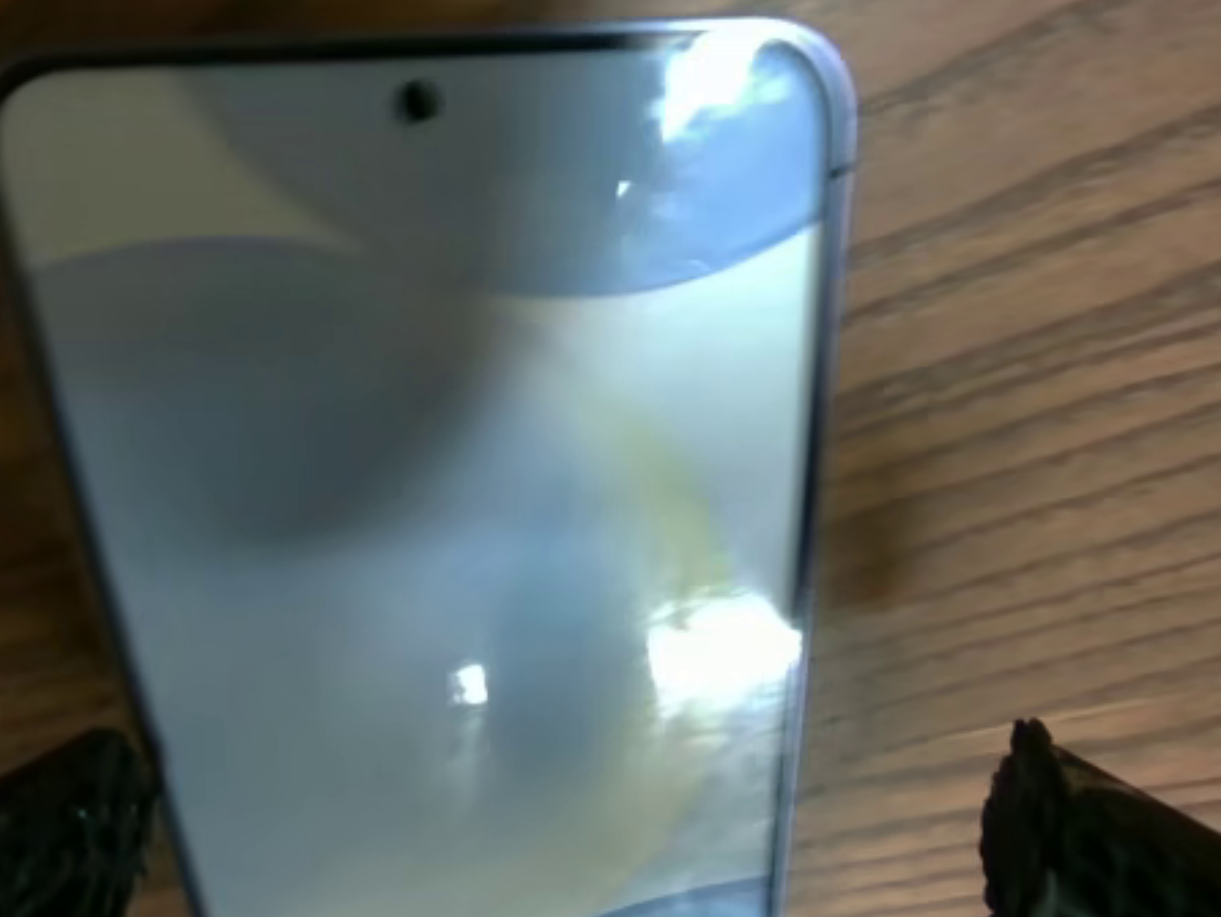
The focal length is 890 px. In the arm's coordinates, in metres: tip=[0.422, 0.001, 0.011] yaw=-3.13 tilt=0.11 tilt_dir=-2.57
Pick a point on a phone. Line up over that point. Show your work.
Phone: pixel (422, 272)
Where the gripper would land: (565, 732)
Error right in the picture ≈ -0.013 m
Error up in the picture ≈ 0.053 m
Picture right, in the arm's axes = (cos(yaw), sin(yaw)) = (cos(-3.13), sin(-3.13)) = (-1.000, -0.012)
Picture up, in the arm's axes = (-sin(yaw), cos(yaw)) = (0.012, -1.000)
Move = error right · picture right + error up · picture up = -0.013 · (-1.000, -0.012) + 0.053 · (0.012, -1.000) = (0.014, -0.053) m
Target = tip + move = (0.422, 0.001) + (0.014, -0.053) = (0.436, -0.052) m
Distance to move = √(0.014² + (-0.053)²) = 0.055 m
Lined up already (within 0.02 m)? 0.055 ≥ 0.02, so no
